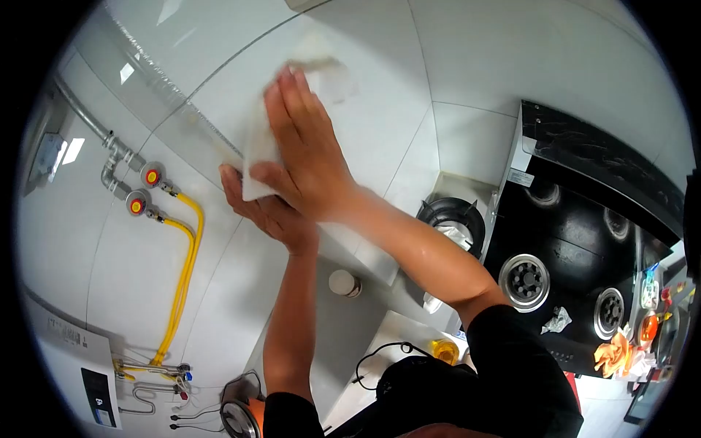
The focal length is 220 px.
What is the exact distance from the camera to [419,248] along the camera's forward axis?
29.0 centimetres

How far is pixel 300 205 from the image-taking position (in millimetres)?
247

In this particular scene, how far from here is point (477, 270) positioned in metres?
0.299

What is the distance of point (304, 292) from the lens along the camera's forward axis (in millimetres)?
337

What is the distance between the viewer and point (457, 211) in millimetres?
782

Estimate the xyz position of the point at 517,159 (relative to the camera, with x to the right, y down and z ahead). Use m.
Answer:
(0.424, -0.181, 0.478)

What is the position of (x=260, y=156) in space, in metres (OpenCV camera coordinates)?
(-0.101, -0.070, 0.201)

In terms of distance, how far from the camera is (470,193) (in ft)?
2.813

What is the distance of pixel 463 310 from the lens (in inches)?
12.51

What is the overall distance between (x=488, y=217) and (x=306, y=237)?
756mm

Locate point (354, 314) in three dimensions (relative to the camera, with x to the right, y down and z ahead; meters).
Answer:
(-0.027, 0.383, 0.923)

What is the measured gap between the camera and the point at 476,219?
26.97 inches

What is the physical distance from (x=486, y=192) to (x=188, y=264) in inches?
43.46

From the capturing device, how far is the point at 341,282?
754 millimetres
